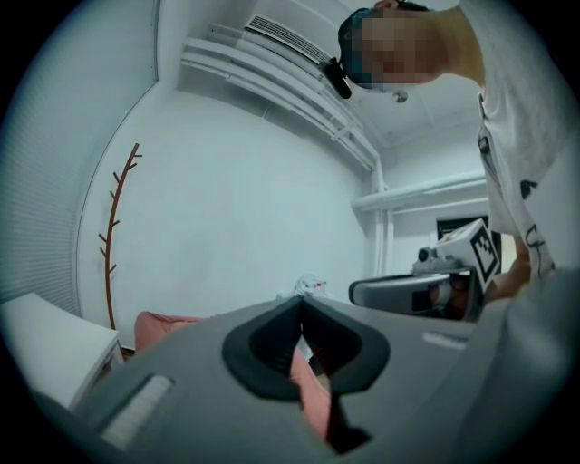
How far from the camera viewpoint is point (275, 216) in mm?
1304

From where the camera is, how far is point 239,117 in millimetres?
1127

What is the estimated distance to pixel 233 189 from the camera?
3.602 feet

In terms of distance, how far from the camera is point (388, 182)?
185.6 cm

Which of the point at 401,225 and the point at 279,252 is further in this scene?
the point at 401,225

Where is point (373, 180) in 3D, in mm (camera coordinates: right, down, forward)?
(1285, -823, 1939)

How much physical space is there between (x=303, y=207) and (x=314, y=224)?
0.815 ft

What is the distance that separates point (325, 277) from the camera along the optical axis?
1633mm

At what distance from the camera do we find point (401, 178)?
169.3 cm

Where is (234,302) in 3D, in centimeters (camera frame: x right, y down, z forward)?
(-50.8, 60.2, 104.0)

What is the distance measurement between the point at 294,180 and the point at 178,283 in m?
1.439

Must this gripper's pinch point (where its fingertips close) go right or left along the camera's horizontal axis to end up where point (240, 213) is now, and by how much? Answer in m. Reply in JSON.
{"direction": "left", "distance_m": 0.465}

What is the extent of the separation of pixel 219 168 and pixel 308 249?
47.09 inches

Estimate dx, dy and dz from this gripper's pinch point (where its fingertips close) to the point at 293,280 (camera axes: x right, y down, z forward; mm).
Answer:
(-14, 452, 1263)

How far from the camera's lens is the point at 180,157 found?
84.5 centimetres

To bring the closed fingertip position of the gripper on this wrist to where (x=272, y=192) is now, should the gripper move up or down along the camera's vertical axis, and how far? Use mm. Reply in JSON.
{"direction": "up", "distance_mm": 441}

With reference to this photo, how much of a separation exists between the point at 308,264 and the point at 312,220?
1.634 feet

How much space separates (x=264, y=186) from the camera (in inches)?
49.54

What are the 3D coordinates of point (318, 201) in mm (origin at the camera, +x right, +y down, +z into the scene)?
(304, -372, 1635)

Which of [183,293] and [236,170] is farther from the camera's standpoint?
[236,170]

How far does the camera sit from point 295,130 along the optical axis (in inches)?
59.85

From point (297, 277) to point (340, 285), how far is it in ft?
2.491

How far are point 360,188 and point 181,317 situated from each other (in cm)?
268.8

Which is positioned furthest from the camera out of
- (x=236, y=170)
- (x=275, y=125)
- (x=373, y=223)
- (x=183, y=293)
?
(x=373, y=223)

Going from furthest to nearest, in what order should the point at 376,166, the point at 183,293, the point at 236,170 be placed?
the point at 376,166, the point at 236,170, the point at 183,293

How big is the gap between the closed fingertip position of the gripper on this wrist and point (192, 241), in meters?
1.106
